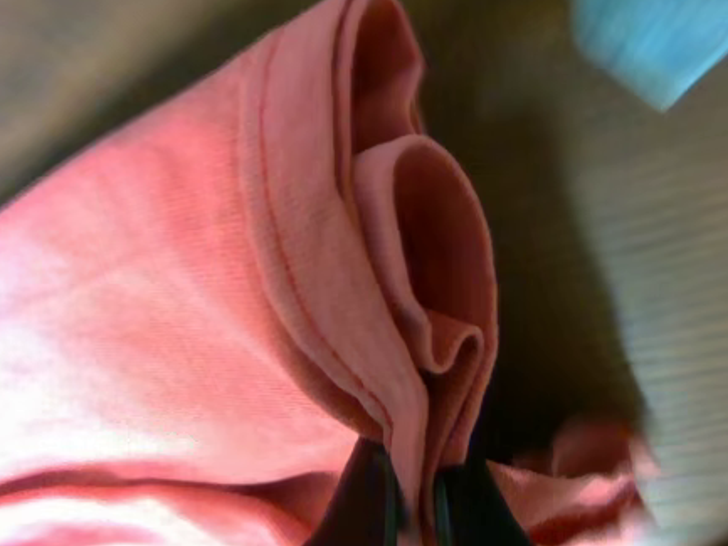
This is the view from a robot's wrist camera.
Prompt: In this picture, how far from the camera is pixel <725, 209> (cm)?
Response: 11.9 cm

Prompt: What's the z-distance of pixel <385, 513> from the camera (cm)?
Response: 6.6 cm

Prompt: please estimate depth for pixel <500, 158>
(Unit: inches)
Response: 4.9 in

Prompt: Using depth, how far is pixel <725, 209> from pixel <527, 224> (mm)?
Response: 45 mm

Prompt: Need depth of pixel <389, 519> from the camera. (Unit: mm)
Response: 66 mm

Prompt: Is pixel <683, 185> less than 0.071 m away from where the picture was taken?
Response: No

